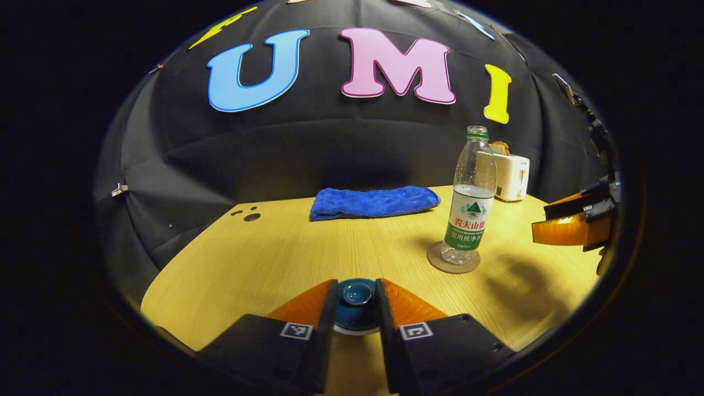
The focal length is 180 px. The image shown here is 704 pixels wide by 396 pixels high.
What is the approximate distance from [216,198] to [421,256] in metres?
0.695

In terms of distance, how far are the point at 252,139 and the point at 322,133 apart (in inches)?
8.31

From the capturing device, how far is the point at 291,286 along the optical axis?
0.215m

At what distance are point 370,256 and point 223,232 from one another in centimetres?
39.2

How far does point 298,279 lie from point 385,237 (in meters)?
0.186

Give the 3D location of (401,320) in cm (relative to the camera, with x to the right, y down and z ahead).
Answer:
(2.8, 7.6, 7.3)

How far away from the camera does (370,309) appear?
0.346 ft

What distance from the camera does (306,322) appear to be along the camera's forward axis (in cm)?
7.1

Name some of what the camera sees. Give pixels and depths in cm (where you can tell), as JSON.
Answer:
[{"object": "dark blue teacup lid", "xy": [356, 297], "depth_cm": 11.4}, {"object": "wooden table", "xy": [264, 253], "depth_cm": 29.8}, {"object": "clear water bottle", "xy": [468, 203]}, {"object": "white toaster", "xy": [511, 176]}, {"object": "round coaster", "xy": [454, 263], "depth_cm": 22.5}, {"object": "folded blue towel", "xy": [374, 202], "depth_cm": 47.8}]

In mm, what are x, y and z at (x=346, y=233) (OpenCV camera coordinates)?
(-11, 79, 361)

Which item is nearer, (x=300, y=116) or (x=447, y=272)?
(x=447, y=272)

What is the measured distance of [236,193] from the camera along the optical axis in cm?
53.4

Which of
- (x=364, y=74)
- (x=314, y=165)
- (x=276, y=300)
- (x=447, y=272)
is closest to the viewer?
(x=276, y=300)

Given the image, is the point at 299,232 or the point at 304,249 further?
the point at 299,232

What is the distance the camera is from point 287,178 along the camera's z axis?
1.725 feet

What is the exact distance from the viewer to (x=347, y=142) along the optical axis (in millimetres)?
474

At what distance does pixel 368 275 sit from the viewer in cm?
23.3

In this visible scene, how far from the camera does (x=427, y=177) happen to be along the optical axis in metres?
0.557
